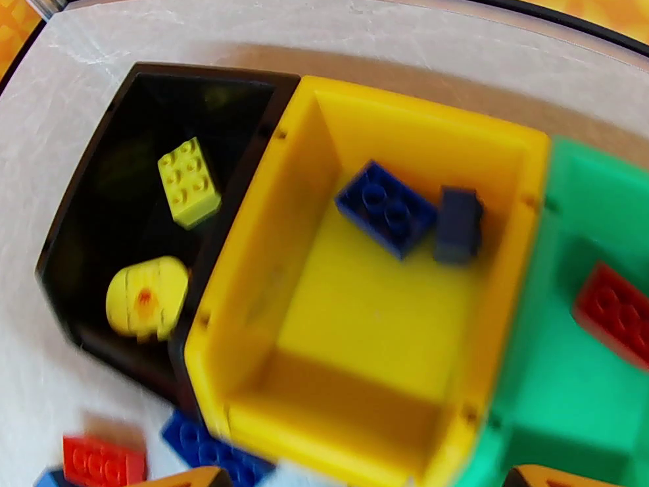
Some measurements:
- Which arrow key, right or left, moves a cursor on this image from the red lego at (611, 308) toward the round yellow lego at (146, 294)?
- Left
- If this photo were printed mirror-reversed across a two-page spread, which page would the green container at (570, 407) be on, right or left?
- Left
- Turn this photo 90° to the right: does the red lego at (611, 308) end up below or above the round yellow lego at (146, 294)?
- Below
